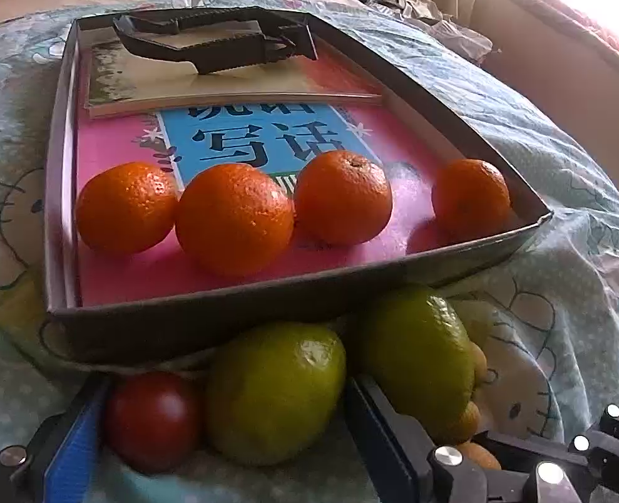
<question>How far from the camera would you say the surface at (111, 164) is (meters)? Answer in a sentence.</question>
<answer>Measured from the camera, the surface at (111, 164) is 0.167 m away.</answer>
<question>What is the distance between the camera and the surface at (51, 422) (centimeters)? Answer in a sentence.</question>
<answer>From the lens, the surface at (51, 422) is about 7.2 cm away.</answer>
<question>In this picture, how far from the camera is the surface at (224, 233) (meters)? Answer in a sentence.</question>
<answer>The surface at (224, 233) is at a depth of 0.117 m.</answer>
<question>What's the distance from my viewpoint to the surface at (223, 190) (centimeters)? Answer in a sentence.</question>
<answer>From where the picture was taken, the surface at (223, 190) is about 11.9 cm away.</answer>
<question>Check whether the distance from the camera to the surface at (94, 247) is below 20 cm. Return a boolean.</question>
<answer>true</answer>
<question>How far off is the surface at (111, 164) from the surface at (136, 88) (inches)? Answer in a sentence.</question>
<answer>The distance from the surface at (136, 88) to the surface at (111, 164) is 2.7 in.</answer>
